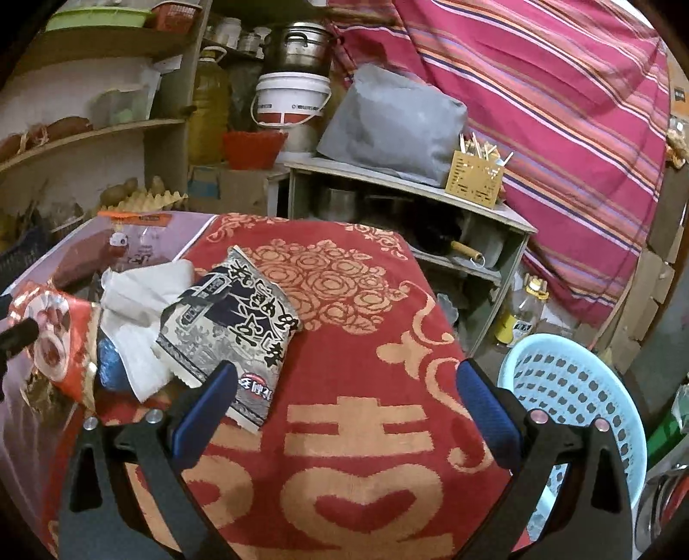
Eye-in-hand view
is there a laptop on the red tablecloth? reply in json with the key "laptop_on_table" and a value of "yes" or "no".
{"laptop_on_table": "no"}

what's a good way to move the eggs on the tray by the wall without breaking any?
keep the tray level and move slowly

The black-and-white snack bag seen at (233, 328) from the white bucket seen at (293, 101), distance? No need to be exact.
about 92 cm

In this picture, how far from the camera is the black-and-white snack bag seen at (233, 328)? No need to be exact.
about 16 cm

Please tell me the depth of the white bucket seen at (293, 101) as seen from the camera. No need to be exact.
about 78 cm

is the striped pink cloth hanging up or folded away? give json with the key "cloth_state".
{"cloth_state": "hanging up"}

